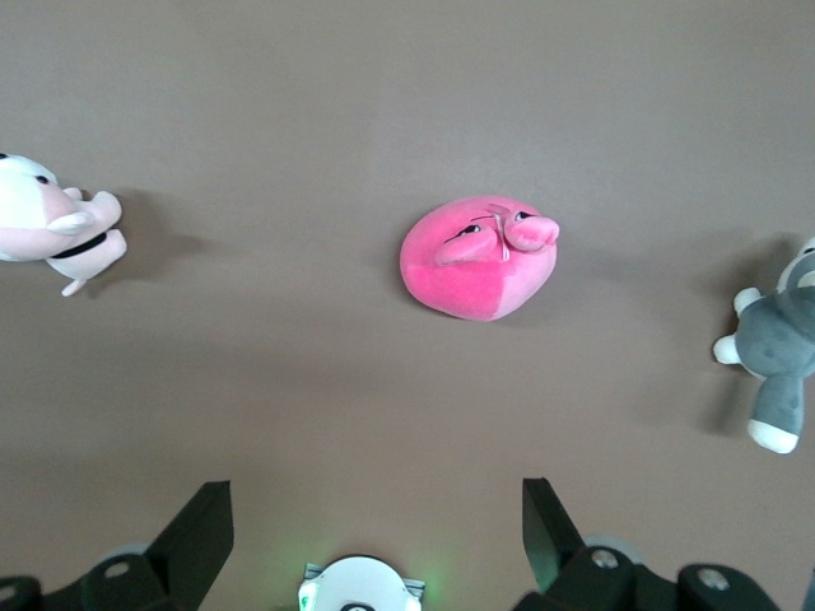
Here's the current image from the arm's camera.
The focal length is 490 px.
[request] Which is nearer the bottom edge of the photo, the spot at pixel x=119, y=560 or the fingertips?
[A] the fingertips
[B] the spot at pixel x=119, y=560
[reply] B
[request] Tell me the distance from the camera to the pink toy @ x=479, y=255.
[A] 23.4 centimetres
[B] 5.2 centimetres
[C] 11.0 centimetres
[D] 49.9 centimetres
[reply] D
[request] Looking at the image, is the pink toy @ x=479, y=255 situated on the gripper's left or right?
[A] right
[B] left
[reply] A
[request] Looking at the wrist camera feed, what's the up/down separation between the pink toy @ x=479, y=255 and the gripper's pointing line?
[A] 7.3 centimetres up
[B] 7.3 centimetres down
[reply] A
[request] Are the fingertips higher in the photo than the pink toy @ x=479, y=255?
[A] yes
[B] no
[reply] B
